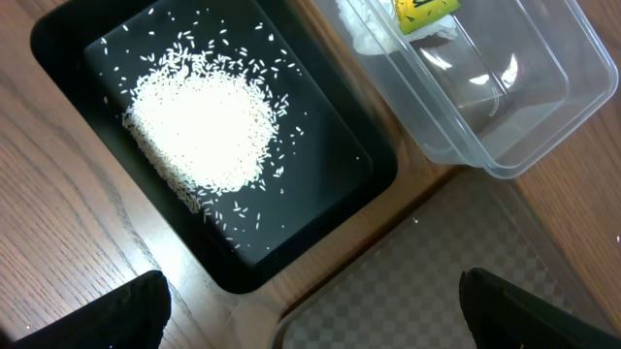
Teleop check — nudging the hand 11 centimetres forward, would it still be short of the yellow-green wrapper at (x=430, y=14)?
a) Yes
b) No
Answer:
a
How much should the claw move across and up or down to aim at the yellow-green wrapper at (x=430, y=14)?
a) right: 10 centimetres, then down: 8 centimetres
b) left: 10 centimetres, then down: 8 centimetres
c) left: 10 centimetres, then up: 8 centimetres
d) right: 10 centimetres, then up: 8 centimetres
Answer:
d
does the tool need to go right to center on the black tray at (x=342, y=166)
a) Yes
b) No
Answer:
a
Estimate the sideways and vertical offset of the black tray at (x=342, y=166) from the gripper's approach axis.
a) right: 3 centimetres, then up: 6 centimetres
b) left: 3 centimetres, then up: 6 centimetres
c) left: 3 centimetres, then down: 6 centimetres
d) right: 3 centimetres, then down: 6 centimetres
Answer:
d
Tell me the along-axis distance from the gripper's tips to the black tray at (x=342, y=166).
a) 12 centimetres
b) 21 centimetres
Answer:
b
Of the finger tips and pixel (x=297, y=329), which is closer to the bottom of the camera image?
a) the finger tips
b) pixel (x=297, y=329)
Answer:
b
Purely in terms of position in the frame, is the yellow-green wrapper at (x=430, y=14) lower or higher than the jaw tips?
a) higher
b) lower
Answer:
a
